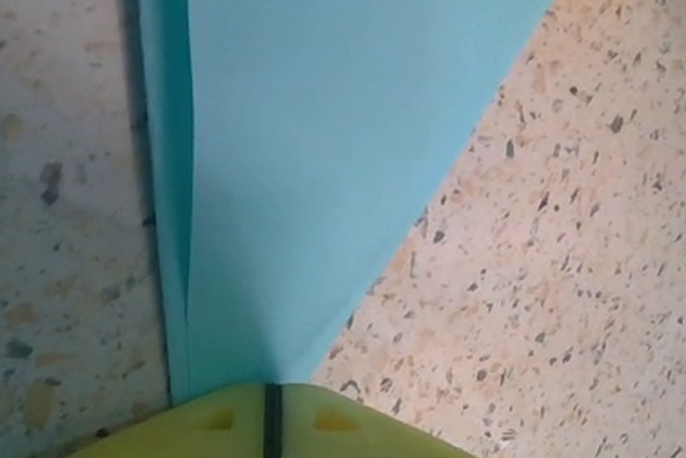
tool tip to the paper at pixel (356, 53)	0.05 m
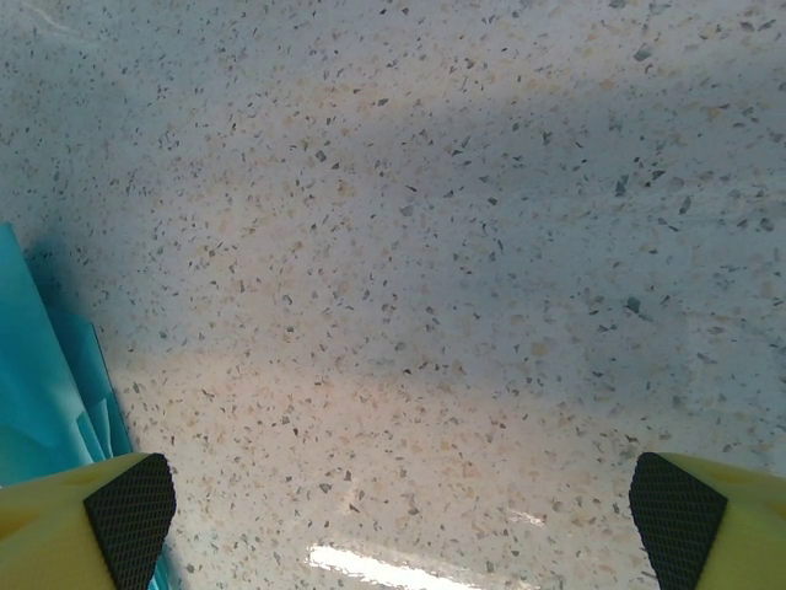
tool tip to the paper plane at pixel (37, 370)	0.17 m
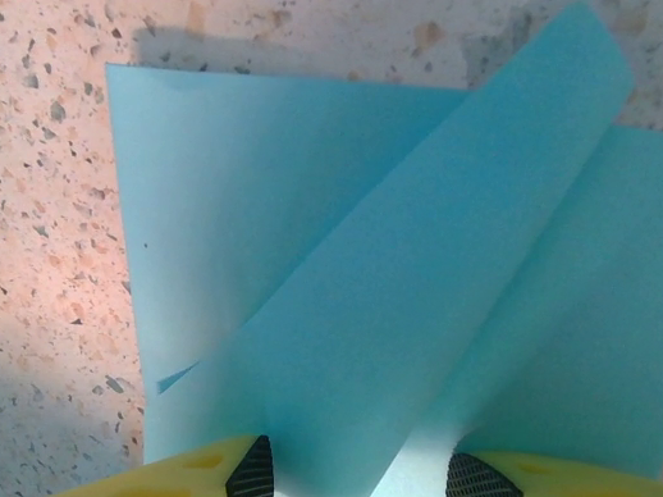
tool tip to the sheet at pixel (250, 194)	0.05 m
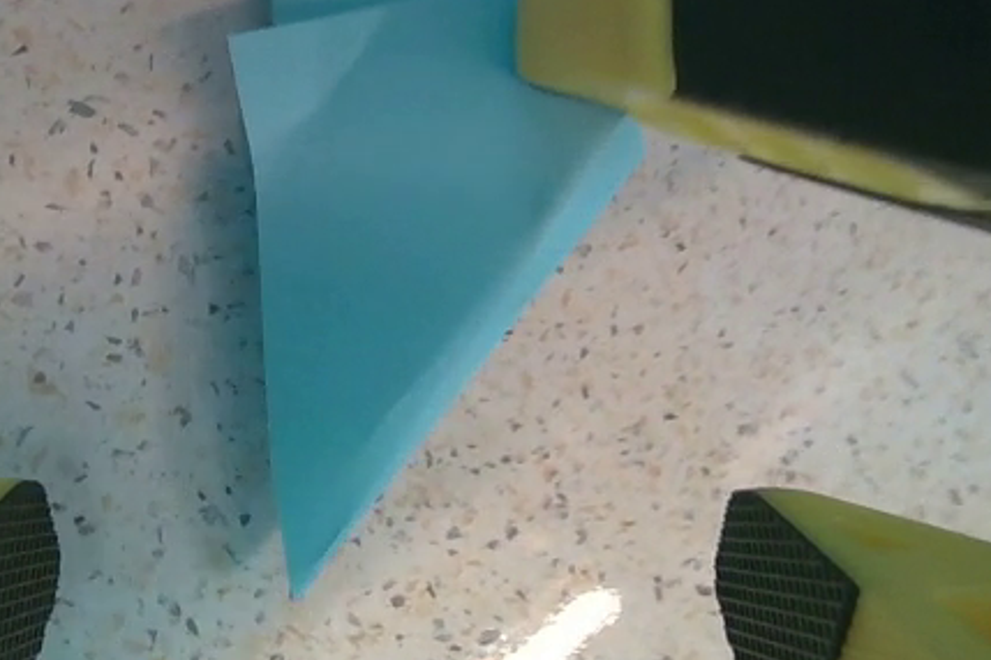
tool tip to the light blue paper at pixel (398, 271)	0.06 m
